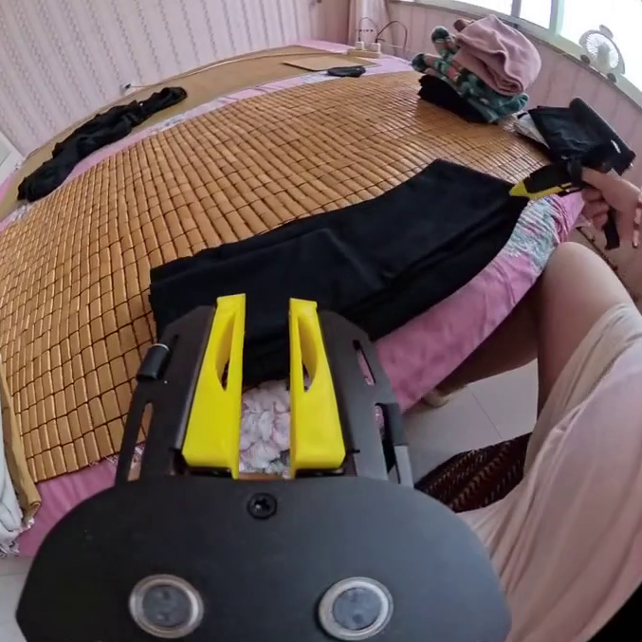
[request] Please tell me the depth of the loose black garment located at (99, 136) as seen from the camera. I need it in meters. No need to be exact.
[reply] The loose black garment located at (99, 136) is at a depth of 0.56m.
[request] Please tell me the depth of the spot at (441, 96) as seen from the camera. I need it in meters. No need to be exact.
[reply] The spot at (441, 96) is at a depth of 0.59m.
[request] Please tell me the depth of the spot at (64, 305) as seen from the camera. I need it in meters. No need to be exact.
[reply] The spot at (64, 305) is at a depth of 0.31m.
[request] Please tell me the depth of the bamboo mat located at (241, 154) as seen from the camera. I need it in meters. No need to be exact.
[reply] The bamboo mat located at (241, 154) is at a depth of 0.49m.
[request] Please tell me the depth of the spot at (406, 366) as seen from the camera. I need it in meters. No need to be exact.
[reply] The spot at (406, 366) is at a depth of 0.30m.
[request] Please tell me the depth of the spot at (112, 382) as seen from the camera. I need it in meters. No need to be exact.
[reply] The spot at (112, 382) is at a depth of 0.27m.
